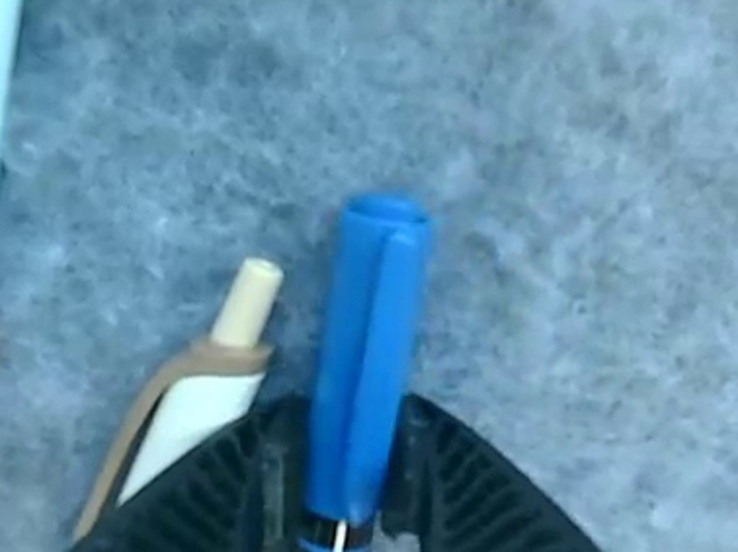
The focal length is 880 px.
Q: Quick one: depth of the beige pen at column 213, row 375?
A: 11.6 cm
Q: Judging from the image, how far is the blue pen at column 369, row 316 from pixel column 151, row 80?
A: 4.1 cm
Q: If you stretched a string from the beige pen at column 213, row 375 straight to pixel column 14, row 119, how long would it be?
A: 4.1 cm
